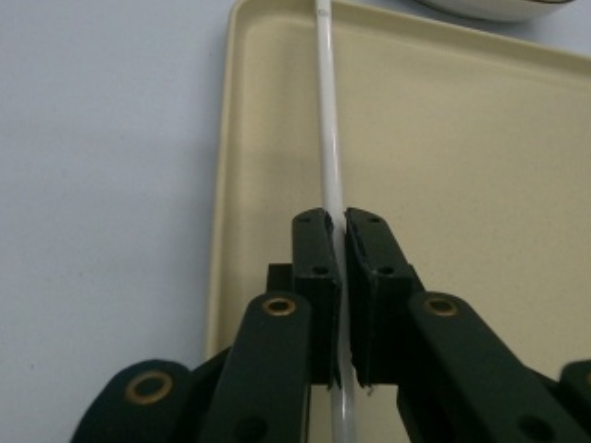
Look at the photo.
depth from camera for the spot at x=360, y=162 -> 16.2 centimeters.
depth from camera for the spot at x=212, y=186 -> 14.0 centimeters.
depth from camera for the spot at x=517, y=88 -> 22.4 centimeters.
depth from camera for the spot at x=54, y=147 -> 13.2 centimeters.
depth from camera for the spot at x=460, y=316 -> 6.7 centimeters.
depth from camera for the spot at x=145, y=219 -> 12.6 centimeters.
